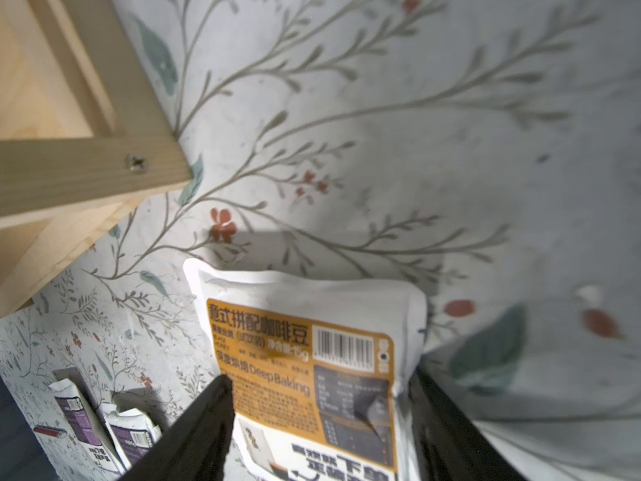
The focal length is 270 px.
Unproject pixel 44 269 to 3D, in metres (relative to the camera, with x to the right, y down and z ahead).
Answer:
(-0.168, 0.016, 0.168)

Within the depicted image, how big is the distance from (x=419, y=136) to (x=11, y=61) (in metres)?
0.176

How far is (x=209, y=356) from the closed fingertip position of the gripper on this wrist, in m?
0.091

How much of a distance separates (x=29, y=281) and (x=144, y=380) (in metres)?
0.101

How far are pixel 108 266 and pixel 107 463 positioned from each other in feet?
0.828

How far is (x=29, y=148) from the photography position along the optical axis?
0.082m

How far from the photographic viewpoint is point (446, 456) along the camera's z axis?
2.99 inches

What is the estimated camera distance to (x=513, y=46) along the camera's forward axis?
59 millimetres

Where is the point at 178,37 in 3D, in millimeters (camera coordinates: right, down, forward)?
(-54, -71, 101)

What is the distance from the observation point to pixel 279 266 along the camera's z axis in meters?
0.112

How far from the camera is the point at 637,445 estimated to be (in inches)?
2.78

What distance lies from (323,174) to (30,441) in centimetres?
83.2

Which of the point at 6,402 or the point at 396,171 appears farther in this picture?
the point at 6,402

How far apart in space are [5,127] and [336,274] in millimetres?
185

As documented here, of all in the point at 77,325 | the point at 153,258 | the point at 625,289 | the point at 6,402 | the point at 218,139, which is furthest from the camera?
the point at 6,402

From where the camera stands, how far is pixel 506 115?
0.207 ft

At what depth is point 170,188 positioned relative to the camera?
0.376 ft

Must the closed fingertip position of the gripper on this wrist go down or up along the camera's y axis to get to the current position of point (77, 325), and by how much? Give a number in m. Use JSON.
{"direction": "down", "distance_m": 0.021}

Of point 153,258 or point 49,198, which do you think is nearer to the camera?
point 49,198

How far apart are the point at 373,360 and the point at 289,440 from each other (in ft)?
0.194

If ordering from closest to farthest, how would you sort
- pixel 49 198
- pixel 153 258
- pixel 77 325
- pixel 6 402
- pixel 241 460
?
pixel 49 198
pixel 153 258
pixel 241 460
pixel 77 325
pixel 6 402

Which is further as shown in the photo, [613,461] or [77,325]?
[77,325]

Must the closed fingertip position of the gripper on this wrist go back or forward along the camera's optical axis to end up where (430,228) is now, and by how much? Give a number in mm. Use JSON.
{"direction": "back", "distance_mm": 17}

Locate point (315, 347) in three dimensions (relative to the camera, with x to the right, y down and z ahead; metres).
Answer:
(-0.002, 0.035, 0.095)

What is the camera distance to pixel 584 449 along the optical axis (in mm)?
77

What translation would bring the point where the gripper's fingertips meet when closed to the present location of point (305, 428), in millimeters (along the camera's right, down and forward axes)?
(-8, 21, 12)

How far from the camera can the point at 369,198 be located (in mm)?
85
